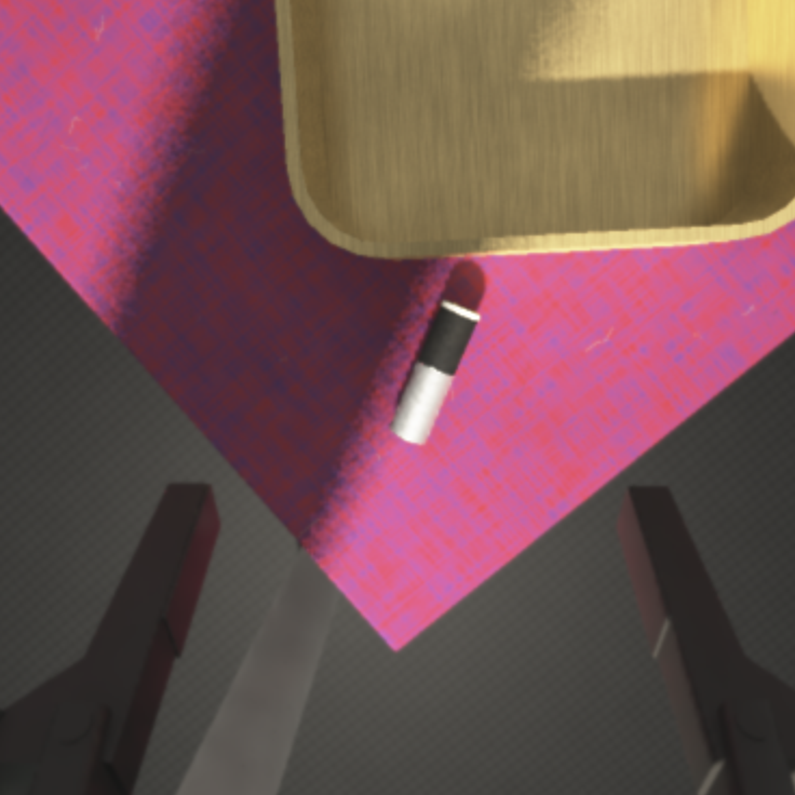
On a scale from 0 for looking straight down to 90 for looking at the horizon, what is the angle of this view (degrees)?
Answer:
11
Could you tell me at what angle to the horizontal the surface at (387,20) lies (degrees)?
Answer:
0
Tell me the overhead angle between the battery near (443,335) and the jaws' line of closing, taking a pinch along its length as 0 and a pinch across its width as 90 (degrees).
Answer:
68
